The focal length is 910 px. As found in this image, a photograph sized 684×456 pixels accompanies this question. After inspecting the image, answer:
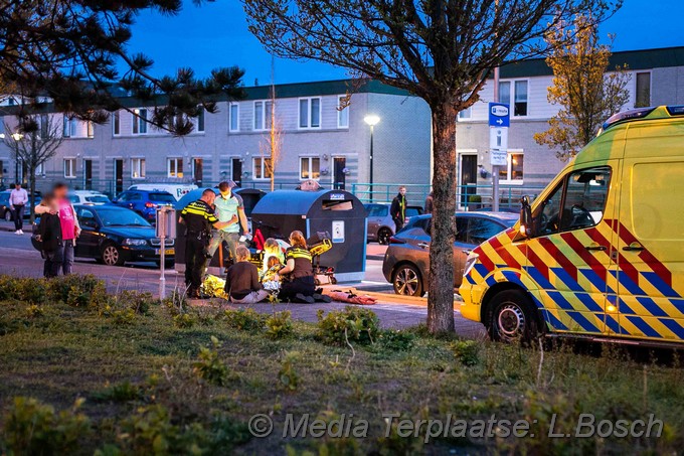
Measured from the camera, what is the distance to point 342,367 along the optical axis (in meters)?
7.70

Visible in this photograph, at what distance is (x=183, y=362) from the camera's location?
777cm

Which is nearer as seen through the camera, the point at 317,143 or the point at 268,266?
the point at 268,266

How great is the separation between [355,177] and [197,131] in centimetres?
1240

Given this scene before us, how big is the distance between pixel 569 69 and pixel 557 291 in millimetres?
18043

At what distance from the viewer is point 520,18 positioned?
9.73 meters

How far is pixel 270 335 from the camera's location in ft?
31.1

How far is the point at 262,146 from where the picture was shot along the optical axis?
4944cm

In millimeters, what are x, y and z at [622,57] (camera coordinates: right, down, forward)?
(11080, -6724, 36031)

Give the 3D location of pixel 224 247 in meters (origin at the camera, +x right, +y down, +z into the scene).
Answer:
(-2.52, 0.41, 19.59)

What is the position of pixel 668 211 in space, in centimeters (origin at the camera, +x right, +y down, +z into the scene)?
(331, -16, 924)

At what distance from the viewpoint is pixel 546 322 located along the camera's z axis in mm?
10250

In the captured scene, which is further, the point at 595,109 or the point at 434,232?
the point at 595,109

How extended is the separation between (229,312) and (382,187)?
1399 inches

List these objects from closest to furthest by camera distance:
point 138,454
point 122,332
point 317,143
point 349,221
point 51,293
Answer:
1. point 138,454
2. point 122,332
3. point 51,293
4. point 349,221
5. point 317,143

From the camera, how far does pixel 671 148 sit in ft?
30.5

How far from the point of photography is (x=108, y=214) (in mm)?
24328

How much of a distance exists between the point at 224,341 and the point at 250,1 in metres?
4.00

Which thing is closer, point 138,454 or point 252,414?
point 138,454

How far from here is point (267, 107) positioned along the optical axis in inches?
1969

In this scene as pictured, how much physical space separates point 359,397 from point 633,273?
4.24m

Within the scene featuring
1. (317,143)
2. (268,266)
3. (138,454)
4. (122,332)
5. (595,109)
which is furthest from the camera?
(317,143)

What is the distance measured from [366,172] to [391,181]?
201 centimetres
